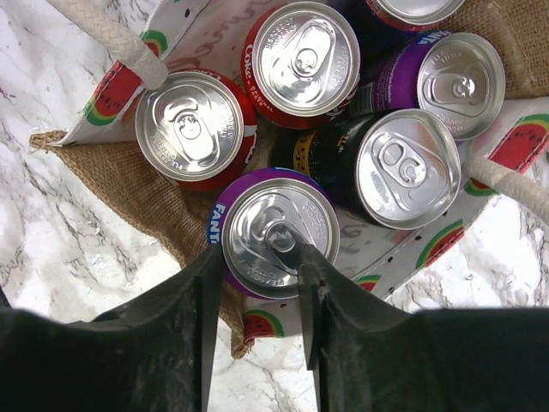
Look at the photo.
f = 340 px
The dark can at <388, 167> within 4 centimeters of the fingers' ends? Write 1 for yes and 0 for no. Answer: 0
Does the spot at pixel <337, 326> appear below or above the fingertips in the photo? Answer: below
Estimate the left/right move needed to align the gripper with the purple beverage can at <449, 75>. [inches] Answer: 3.8 right
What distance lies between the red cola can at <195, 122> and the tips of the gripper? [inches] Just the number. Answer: 2.8
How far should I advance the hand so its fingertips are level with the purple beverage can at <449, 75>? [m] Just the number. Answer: 0.078
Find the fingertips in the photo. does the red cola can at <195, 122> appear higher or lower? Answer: higher
